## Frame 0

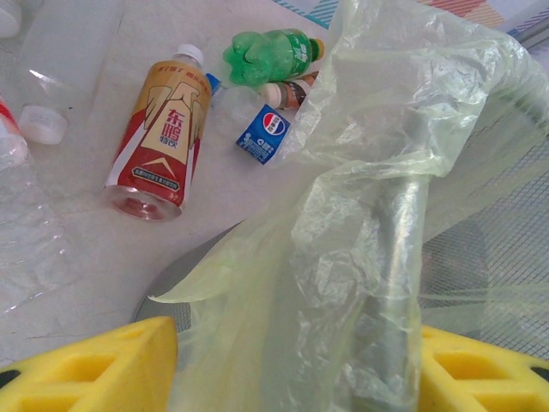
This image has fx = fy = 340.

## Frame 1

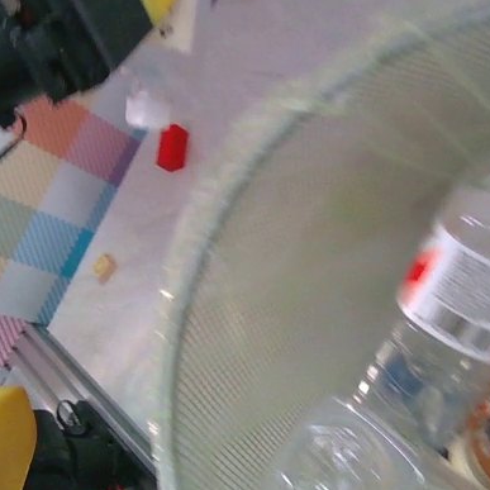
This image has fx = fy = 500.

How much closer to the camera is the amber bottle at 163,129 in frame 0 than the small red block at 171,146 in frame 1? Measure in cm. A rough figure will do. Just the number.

42

